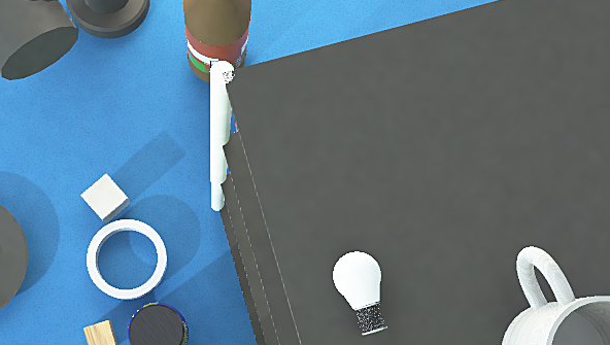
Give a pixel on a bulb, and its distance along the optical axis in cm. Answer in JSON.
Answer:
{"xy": [361, 287], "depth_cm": 55.8}

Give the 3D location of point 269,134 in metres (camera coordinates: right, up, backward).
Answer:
(-0.023, 0.025, -0.598)

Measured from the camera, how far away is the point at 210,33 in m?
1.002

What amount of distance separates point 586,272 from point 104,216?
0.654 metres

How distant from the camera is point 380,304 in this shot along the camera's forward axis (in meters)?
0.584

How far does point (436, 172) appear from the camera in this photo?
1.982 ft

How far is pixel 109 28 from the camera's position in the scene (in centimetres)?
115.1

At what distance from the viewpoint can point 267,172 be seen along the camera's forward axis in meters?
0.593

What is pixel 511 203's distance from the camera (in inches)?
23.82

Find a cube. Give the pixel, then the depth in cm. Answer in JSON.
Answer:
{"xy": [105, 198], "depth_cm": 110.4}

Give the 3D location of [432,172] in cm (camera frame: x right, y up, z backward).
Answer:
(8.3, 0.0, -60.4)

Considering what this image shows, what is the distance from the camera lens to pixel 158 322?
1024 millimetres

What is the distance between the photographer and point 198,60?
111.2 centimetres
